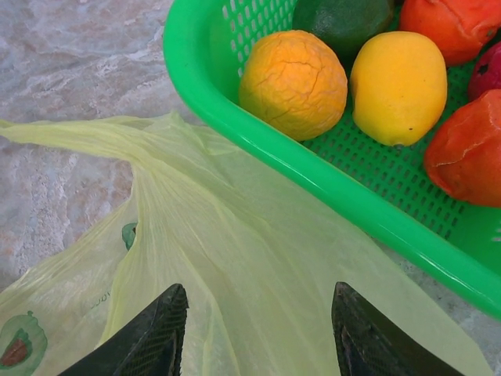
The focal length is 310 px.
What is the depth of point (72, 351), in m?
0.194
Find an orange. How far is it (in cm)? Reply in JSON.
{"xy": [293, 88], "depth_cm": 18.0}
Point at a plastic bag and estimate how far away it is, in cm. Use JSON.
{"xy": [258, 252], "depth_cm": 21.1}
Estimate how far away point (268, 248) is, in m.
0.213
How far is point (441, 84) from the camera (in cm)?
19.4
